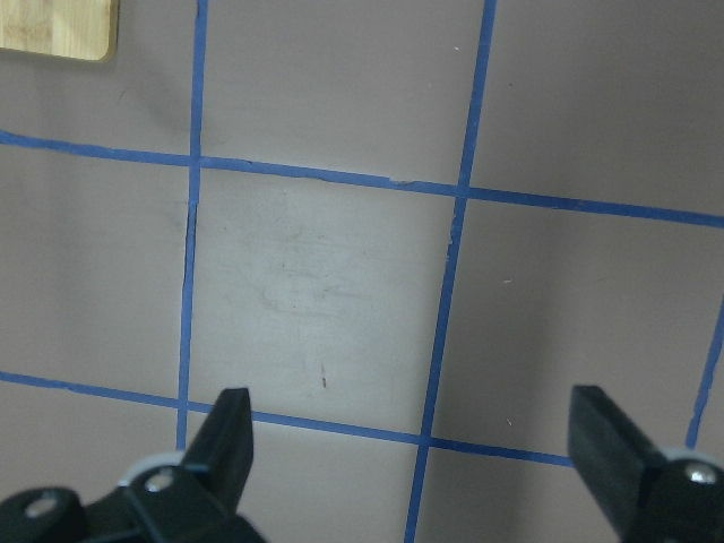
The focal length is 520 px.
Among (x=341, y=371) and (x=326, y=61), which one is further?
(x=341, y=371)

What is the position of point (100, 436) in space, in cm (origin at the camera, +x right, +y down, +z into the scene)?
(-26.7, 16.4, 52.9)

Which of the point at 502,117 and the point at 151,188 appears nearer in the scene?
the point at 502,117

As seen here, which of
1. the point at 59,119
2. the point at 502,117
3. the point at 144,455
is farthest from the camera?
the point at 144,455

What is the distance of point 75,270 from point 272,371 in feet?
0.70

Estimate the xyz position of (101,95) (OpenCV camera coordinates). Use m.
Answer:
(-0.242, -0.164, 0.481)

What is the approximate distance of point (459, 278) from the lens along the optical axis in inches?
18.77

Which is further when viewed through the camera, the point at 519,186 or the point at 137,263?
the point at 137,263

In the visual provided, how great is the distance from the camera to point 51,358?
0.52 metres

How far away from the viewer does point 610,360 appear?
1.552ft

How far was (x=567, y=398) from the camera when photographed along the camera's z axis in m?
0.48

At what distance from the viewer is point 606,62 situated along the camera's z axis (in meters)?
0.44

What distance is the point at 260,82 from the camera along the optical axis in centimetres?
46.8

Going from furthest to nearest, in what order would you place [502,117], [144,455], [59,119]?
[144,455]
[59,119]
[502,117]

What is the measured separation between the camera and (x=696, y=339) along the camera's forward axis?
0.46 meters

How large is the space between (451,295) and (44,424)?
43.0 centimetres

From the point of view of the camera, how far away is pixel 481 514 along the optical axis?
19.99 inches

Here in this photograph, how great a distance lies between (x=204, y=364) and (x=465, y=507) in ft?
0.95

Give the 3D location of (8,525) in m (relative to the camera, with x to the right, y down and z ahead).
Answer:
(-0.058, 0.041, 0.085)

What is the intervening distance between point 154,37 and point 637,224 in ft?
1.50

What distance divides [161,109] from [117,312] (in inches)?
7.83

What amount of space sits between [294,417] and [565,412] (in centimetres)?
25.4

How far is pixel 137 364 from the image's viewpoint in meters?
0.52
